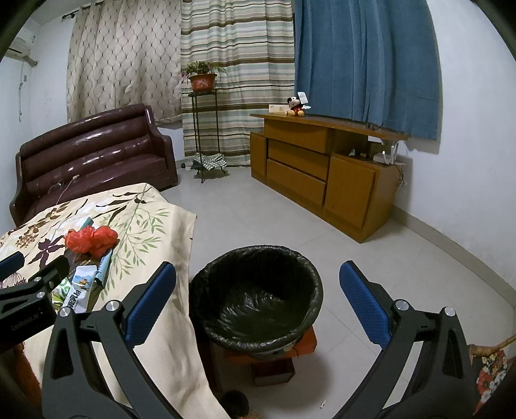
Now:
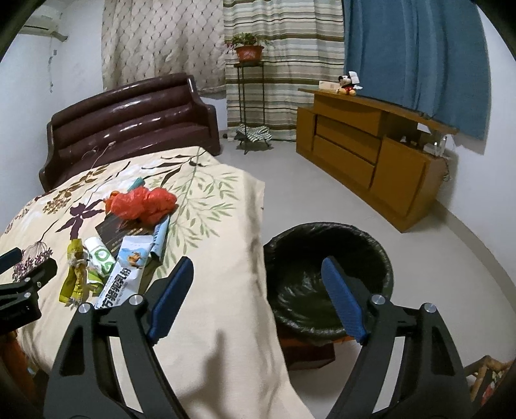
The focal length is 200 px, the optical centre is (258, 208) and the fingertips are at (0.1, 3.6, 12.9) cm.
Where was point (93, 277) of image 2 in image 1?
[56, 298]
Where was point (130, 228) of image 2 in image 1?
[82, 259]
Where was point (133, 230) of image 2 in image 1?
[84, 261]
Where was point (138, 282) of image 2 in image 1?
[86, 300]
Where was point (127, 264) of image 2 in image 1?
[78, 287]
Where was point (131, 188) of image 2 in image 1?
[82, 227]
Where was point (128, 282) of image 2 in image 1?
[79, 300]
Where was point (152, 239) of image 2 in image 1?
[96, 268]
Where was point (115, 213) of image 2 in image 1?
[70, 248]
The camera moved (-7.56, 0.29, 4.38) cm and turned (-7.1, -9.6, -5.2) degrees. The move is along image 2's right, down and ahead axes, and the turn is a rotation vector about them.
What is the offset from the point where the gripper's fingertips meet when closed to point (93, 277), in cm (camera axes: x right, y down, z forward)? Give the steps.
Match in image 1: (56, 298)
Lens distortion: too large to triangulate
Depth by eye ~ 15.8 cm
Right of the camera ~ -18.7 cm
Down from the camera ~ 7.9 cm
From the fingertips = (right, down, depth) - fingertips = (-18.7, 7.9, 15.8) - (0.1, 3.6, 12.9) = (-18.8, 4.3, 2.9) cm
Would closing now pinch that exact spot? no
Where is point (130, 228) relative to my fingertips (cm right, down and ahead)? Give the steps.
Match in image 1: (82, 259)
Lens distortion: too large to triangulate
Depth by eye ~ 21.6 cm
Right of the camera ~ -16.3 cm
Down from the camera ~ 2.5 cm
From the fingertips = (right, down, depth) - fingertips = (-16.3, 2.5, 21.6) - (0.1, 3.6, 12.9) = (-16.4, -1.1, 8.7) cm
Would closing now pinch that exact spot? no
